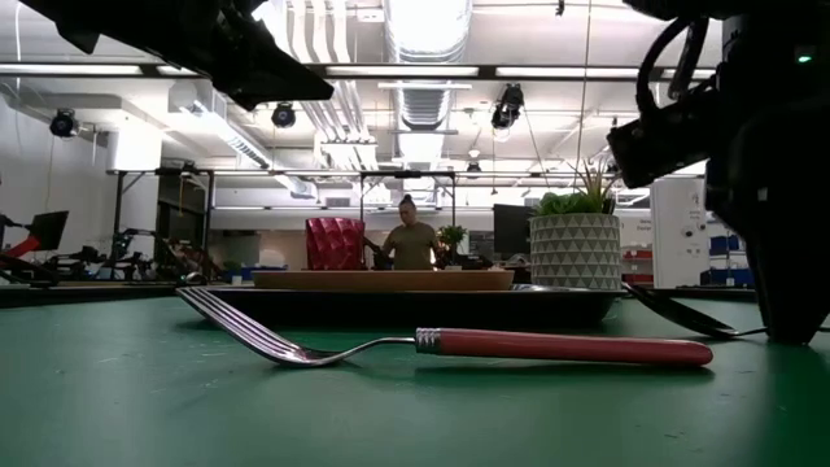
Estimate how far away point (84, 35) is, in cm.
35.2
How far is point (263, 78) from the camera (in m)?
0.357
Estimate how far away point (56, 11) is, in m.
0.338
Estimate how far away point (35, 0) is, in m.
0.343
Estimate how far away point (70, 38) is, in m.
0.339
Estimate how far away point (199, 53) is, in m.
0.288
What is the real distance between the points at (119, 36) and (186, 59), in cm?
5.6
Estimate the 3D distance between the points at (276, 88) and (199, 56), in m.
0.075
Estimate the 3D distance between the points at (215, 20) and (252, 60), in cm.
6.5
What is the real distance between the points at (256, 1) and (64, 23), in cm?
14.9
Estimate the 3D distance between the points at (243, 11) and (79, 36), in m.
0.131
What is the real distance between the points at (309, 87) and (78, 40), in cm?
18.7
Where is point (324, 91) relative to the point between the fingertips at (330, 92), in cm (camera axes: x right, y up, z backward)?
-0.3, -0.1, 0.6
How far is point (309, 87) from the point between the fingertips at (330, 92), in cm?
2.0
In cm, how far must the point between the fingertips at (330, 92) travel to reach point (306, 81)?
2.3
